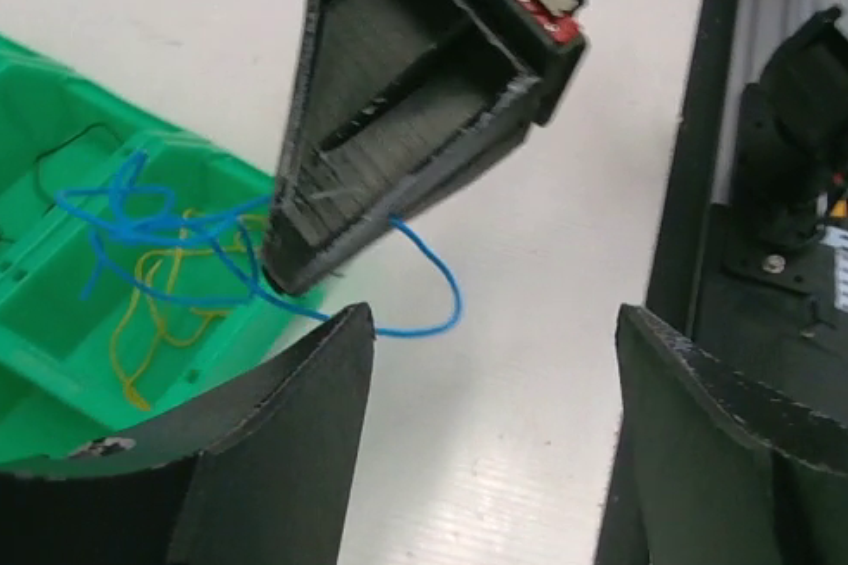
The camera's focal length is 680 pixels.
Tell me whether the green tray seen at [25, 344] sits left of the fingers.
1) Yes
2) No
1
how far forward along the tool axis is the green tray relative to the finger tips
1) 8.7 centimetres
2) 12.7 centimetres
1
